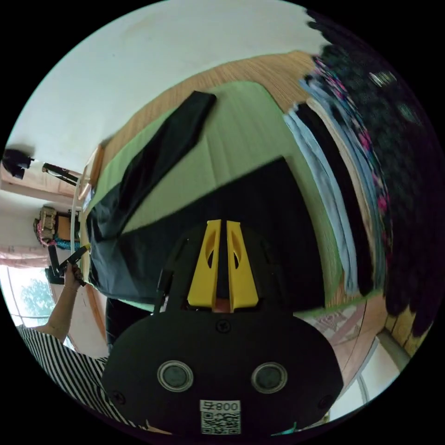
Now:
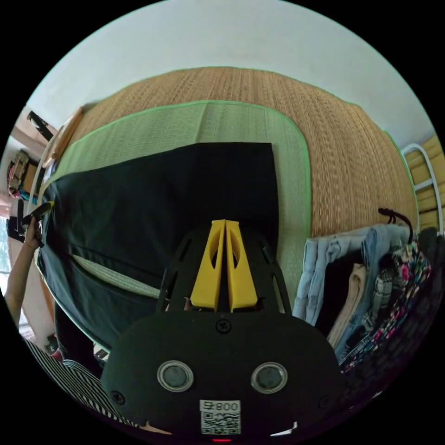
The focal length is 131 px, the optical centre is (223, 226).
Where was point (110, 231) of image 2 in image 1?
[160, 176]
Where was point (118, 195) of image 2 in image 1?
[162, 156]
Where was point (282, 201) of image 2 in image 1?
[260, 112]
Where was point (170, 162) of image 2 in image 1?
[190, 126]
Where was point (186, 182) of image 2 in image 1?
[203, 128]
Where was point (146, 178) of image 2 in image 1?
[178, 139]
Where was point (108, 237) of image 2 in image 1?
[159, 181]
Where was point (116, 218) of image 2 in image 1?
[163, 167]
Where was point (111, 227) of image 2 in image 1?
[160, 174]
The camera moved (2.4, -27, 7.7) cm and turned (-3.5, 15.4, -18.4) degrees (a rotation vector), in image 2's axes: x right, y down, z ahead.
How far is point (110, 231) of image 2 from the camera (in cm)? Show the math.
Same point in image 1: (160, 176)
Lens distortion: too large to triangulate
Depth by eye ≈ 23.4 cm
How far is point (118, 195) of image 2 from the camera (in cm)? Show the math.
Same point in image 1: (162, 156)
Lens distortion: too large to triangulate
Depth by eye ≈ 24.1 cm
